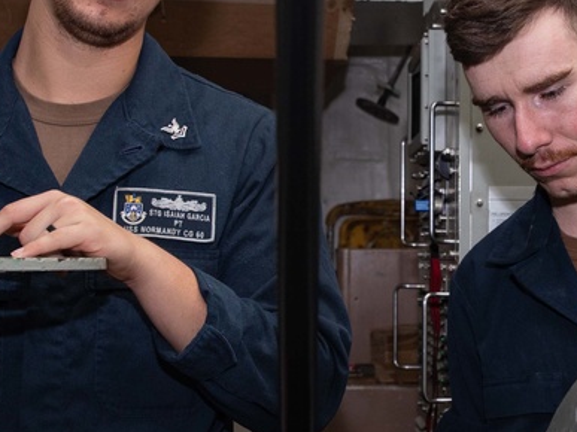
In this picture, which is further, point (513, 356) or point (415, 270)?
point (415, 270)

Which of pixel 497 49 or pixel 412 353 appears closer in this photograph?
pixel 497 49

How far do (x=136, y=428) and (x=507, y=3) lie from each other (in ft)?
2.68

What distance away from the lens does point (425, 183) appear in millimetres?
2839

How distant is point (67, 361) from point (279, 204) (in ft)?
2.98

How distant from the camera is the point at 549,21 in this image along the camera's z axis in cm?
158

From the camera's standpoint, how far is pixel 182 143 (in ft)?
4.96

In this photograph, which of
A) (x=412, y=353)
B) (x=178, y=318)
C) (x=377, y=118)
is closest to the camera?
(x=178, y=318)

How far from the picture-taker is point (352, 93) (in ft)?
14.4

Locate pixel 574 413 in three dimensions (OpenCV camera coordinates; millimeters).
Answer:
(230, 160, 858)

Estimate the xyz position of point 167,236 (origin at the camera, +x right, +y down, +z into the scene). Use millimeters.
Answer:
(-170, 29, 1467)

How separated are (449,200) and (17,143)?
4.46ft

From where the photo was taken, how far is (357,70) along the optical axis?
14.3 ft

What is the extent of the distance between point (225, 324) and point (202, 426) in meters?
0.34

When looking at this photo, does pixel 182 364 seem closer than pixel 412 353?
Yes

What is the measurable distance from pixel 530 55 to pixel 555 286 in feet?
1.19

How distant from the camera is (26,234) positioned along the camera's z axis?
97 cm

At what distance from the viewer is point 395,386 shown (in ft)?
10.8

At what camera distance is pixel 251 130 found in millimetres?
1564

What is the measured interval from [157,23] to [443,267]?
4.17 ft

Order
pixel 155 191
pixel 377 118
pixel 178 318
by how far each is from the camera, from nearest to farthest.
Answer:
1. pixel 178 318
2. pixel 155 191
3. pixel 377 118

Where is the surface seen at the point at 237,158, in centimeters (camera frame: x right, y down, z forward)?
(-7, -8, 154)

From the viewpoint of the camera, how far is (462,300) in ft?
5.84
